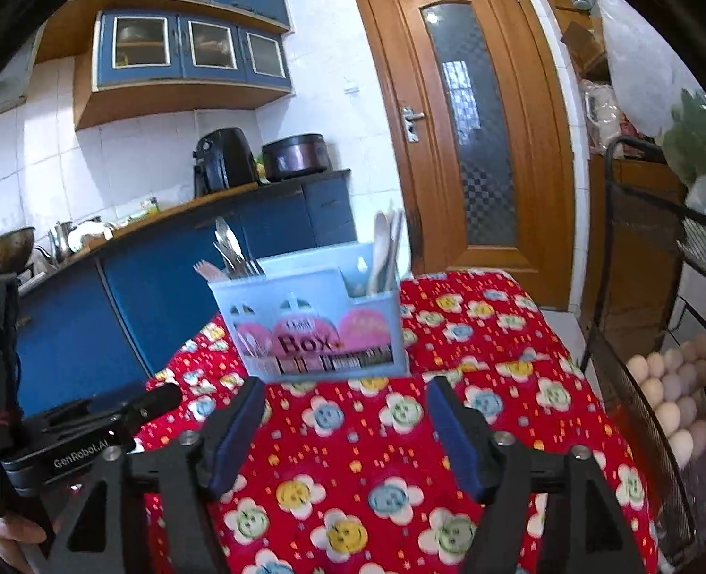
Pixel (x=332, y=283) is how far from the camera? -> 10.0 in
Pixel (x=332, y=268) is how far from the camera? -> 9.8 in
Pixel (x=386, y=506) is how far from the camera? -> 6.3 in
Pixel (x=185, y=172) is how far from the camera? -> 44.4 in
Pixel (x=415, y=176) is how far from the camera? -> 52.1 in
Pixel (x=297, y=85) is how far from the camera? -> 52.2 in
